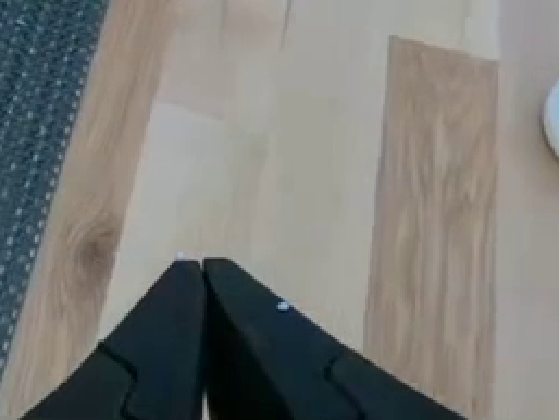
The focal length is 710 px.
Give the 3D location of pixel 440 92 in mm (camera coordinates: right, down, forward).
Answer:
(62, -47, 295)

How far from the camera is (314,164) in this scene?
268 millimetres

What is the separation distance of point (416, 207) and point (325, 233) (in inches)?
1.48

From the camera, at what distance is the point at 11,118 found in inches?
9.45

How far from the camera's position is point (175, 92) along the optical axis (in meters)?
0.262

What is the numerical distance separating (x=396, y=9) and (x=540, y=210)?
97 mm

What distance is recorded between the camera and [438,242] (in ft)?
0.888

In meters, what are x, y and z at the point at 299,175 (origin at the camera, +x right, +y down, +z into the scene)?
(0.006, -0.013, 0.264)

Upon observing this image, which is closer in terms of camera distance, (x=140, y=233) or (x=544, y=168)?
(x=140, y=233)

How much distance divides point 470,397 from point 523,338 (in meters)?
0.030

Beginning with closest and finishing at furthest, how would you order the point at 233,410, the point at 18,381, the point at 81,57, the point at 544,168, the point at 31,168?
the point at 233,410 → the point at 18,381 → the point at 31,168 → the point at 81,57 → the point at 544,168

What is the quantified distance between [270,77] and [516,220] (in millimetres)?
106

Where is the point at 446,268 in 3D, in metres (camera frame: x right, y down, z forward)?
(0.058, 0.021, 0.268)

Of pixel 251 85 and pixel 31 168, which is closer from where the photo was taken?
pixel 31 168

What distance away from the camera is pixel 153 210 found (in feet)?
0.800

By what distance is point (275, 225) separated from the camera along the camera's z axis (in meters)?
0.255

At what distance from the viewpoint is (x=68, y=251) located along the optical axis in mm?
230

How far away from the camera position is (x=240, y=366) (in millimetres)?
79

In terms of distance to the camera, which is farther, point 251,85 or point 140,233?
point 251,85

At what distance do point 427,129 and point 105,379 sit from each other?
236 millimetres

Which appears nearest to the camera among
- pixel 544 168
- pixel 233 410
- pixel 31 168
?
pixel 233 410

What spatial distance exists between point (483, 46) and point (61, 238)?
7.51 inches

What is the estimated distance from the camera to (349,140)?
0.275 metres
